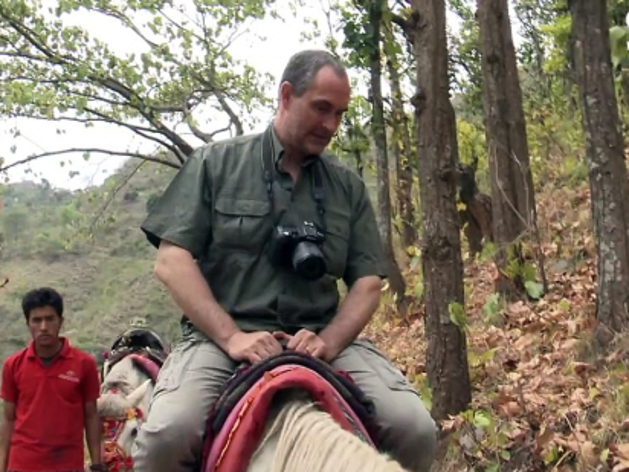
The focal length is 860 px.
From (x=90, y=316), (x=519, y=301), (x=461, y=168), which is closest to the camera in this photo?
(x=519, y=301)

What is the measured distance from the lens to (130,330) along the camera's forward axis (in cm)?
707

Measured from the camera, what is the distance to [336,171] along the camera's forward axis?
3178 millimetres

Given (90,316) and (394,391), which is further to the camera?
(90,316)

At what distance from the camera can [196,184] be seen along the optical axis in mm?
2911

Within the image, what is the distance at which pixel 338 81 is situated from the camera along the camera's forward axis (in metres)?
2.77

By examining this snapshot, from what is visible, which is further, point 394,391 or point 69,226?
point 69,226

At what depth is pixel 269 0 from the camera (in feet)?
39.0

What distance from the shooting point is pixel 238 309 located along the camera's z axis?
2.86 meters

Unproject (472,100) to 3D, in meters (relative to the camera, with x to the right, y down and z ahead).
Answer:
(3.07, -2.65, 16.91)

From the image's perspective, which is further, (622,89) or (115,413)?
(622,89)

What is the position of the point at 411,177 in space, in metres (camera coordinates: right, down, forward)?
(1.38, -0.83, 12.33)

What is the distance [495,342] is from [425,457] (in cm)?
499

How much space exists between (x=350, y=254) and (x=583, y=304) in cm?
446

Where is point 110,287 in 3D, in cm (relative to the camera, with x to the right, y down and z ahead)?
(-1010, 257, 4199)

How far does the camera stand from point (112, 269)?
4471cm

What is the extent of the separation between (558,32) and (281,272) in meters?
7.95

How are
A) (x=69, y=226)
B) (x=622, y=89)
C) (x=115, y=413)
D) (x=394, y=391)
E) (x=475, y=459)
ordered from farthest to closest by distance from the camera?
(x=69, y=226) → (x=622, y=89) → (x=115, y=413) → (x=475, y=459) → (x=394, y=391)

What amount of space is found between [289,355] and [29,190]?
215 feet

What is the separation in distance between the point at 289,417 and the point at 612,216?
393 centimetres

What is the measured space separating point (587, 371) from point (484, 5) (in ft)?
16.4

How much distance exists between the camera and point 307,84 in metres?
2.78

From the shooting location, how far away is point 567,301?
7072 millimetres
